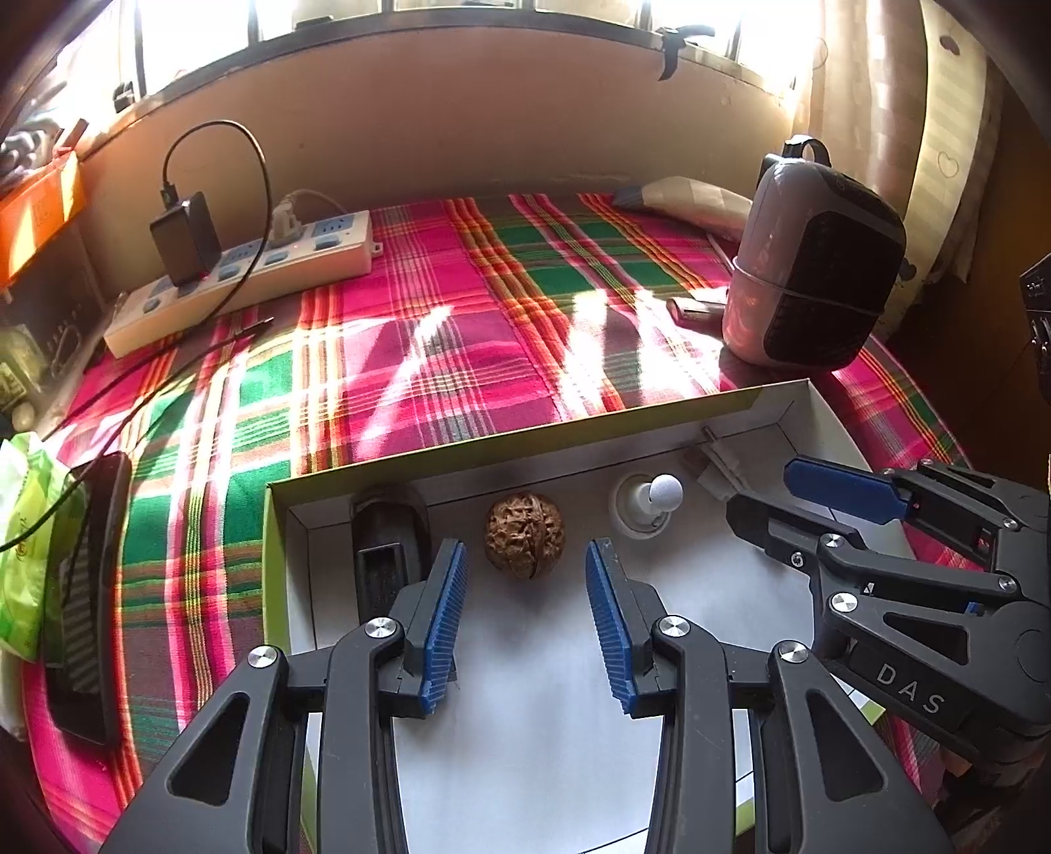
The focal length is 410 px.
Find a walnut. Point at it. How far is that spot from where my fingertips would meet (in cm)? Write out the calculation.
Where the fingertips would meet: at (524, 552), depth: about 13.1 cm
Walnut: at (523, 536), depth: about 12.5 cm
Forward = object depth - fingertip depth = 12.5 - 13.1 = -0.6 cm
Right of the fingertips: about 0.0 cm
Down from the fingertips: about -0.7 cm
Distance = sqrt(forward^2 + right^2 + down^2) = sqrt((-0.6)^2 + 0.0^2 + (-0.7)^2) = 0.9 cm
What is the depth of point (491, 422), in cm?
18.1
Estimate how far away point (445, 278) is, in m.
0.26
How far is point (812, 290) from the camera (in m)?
0.16
